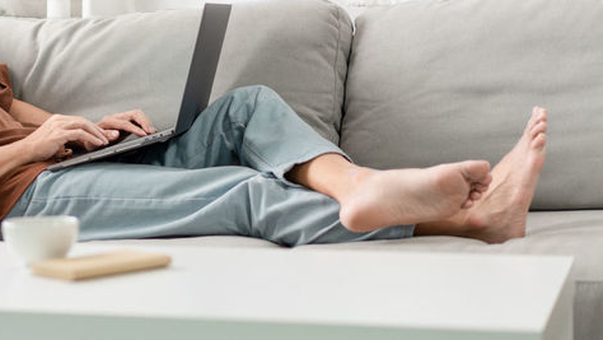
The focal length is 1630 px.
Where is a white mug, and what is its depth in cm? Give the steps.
Position in the image: (40, 237)
Edges: (3, 238), (79, 231)
Span in pixels = sqrt((79 - 3)^2 + (238 - 231)^2) = 76 px
Actual span ≈ 9.8 cm
Distance = focal length * actual span / span in pixels = 1630 * 9.8 / 76 = 210.2 cm
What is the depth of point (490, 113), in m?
3.05
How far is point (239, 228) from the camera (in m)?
2.77
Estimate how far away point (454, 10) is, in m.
3.15
